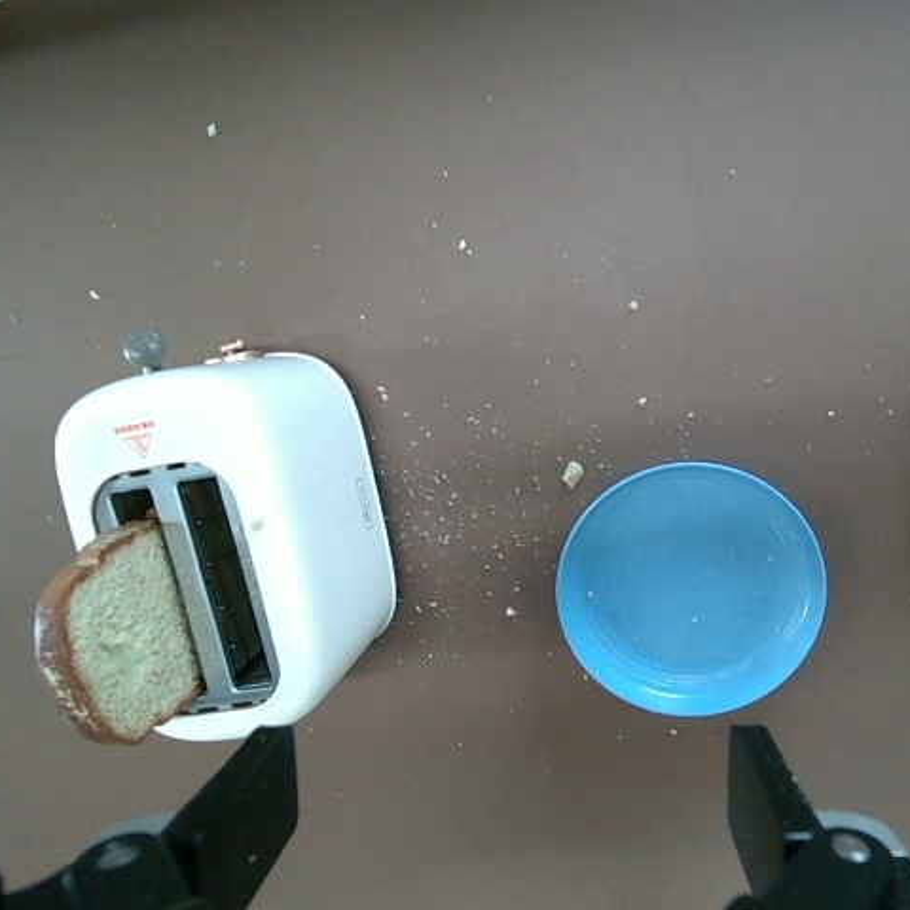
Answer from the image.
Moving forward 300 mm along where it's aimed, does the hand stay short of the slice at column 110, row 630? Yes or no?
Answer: No.
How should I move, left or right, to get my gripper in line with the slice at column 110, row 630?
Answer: Left.
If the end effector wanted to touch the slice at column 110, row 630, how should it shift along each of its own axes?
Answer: 226 mm left; 44 mm down; 214 mm forward.
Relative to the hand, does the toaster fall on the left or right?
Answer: Left.
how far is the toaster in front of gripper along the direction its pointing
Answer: 244 mm.
